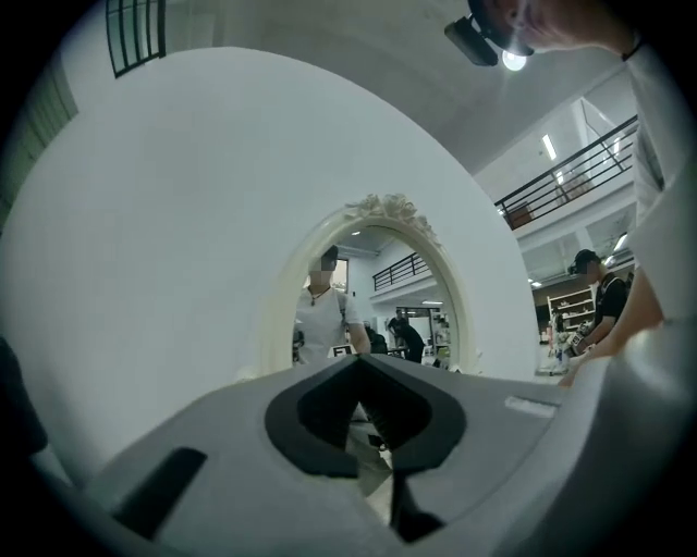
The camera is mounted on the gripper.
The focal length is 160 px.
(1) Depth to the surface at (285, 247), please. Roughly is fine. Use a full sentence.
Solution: The surface at (285, 247) sits 28cm from the camera.
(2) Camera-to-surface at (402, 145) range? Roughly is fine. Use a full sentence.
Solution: The surface at (402, 145) appears at a camera distance of 62cm.
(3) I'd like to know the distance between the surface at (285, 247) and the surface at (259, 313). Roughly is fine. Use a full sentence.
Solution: The segment joining the surface at (285, 247) and the surface at (259, 313) has a length of 12cm.
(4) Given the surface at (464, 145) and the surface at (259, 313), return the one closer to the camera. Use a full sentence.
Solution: Between the surface at (464, 145) and the surface at (259, 313), the lens is nearest to the surface at (259, 313).
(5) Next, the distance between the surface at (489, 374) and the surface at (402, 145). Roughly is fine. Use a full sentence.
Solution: Measured in 3D, the distance from the surface at (489, 374) to the surface at (402, 145) is 98cm.
